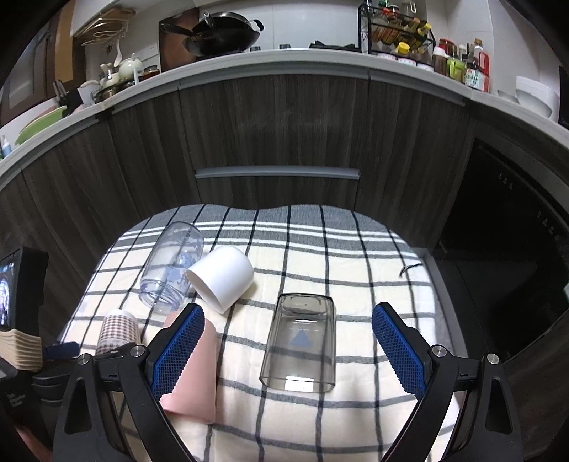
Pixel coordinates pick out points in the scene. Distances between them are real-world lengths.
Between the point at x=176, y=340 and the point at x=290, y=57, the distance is 663 mm.
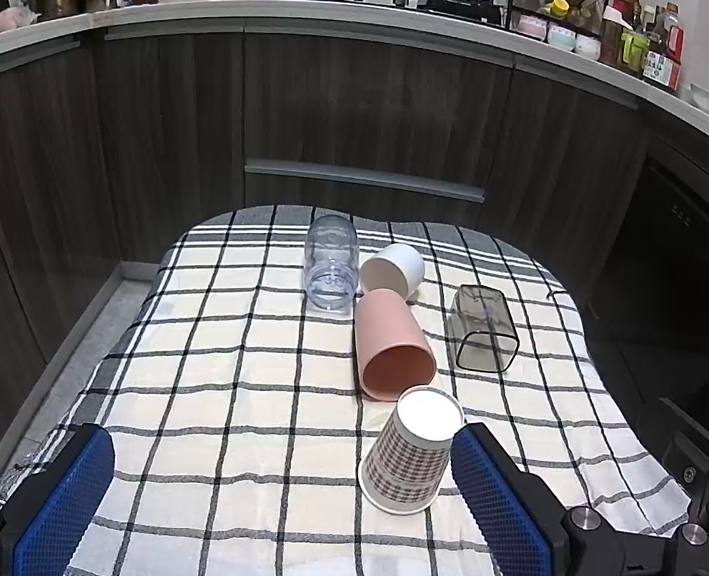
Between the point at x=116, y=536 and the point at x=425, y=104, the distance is 962 mm.
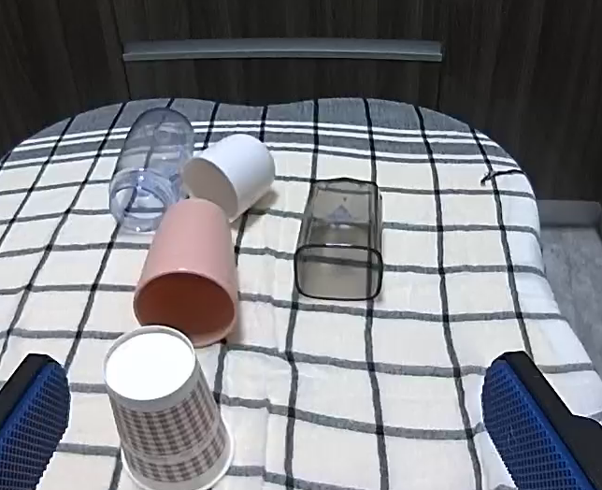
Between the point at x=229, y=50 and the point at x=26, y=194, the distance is 543 mm.
